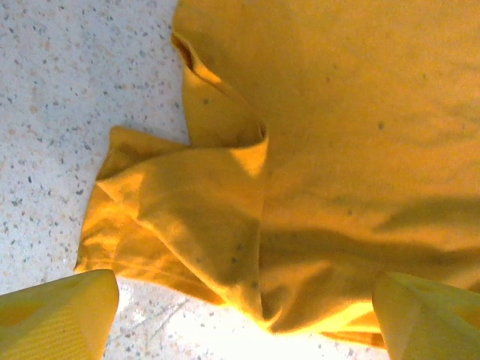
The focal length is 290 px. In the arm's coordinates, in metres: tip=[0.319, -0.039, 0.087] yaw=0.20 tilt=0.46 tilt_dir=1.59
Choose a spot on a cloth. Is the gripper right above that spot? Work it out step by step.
Cloth: at (325, 175)
Going straight down, the gripper lands at: (234, 245)
Gap right in the image ≈ 0.053 m
Gap up in the image ≈ 0.035 m
Image right, in the arm's axes = (cos(yaw), sin(yaw)) = (cos(0.20), sin(0.20)) = (0.980, 0.199)
Image up, in the arm's axes = (-sin(yaw), cos(yaw)) = (-0.199, 0.980)
Move = gap right × image right + gap up × image up = 0.053 × (0.980, 0.199) + 0.035 × (-0.199, 0.980) = (0.045, 0.045) m
New position = tip + move = (0.319, -0.039) + (0.045, 0.045) = (0.364, 0.006) m
Distance to move = √(0.045² + 0.045²) = 0.064 m
Lined up (within 0.02 m)? 0.064 ≥ 0.02, so no
